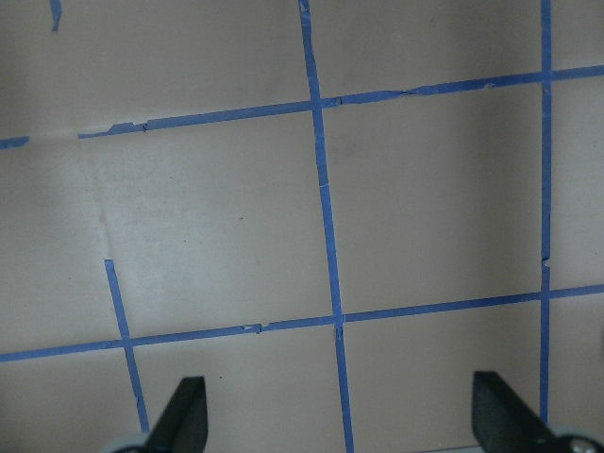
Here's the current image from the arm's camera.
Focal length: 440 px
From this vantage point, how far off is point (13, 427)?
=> 0.534m.
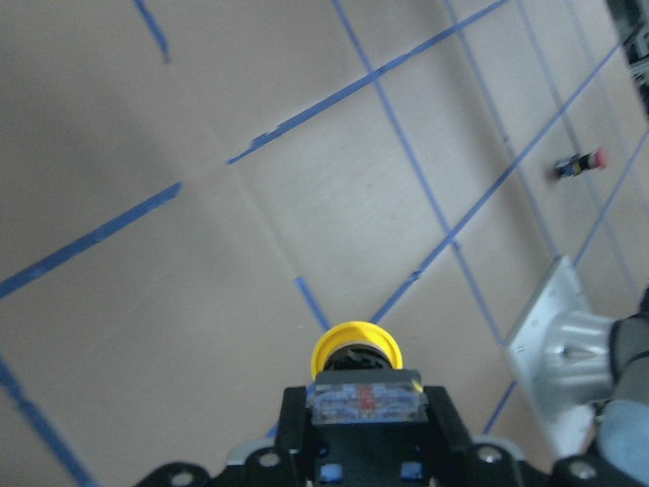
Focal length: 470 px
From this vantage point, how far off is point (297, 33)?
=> 0.537m.
